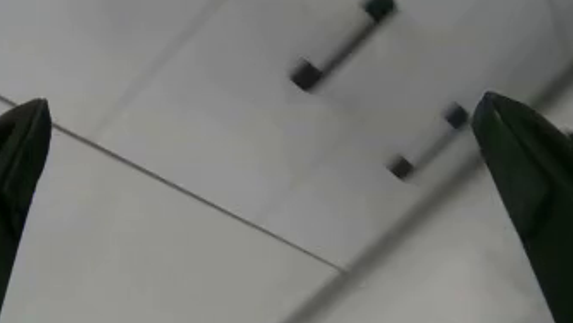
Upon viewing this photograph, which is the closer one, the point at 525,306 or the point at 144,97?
the point at 144,97

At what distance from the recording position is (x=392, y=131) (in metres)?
0.59

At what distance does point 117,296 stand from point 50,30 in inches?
10.89

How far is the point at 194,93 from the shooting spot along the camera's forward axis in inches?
16.04

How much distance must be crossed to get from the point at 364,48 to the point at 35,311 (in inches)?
14.29

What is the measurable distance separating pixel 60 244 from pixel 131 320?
0.472 feet

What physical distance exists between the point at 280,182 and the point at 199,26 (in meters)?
0.20

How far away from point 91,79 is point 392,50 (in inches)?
10.66

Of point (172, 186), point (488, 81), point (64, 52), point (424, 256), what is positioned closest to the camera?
point (64, 52)

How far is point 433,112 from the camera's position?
1.994 feet

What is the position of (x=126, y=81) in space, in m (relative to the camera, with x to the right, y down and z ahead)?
(-0.109, -0.054, 0.369)

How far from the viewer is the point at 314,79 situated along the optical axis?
0.47m

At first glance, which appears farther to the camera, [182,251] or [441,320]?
[441,320]

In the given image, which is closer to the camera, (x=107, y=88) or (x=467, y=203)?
(x=107, y=88)

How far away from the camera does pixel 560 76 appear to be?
684mm

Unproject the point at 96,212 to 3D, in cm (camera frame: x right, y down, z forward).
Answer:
(-15.0, 4.0, 42.8)

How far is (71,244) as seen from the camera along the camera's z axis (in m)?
0.43

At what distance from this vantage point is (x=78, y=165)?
392 millimetres

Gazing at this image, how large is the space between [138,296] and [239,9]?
11.49 inches

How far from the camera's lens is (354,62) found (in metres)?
0.49

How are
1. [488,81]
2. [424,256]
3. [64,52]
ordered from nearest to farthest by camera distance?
[64,52] → [488,81] → [424,256]

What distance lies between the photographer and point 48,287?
453 millimetres

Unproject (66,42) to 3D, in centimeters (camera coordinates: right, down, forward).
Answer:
(-13.6, -7.4, 33.0)
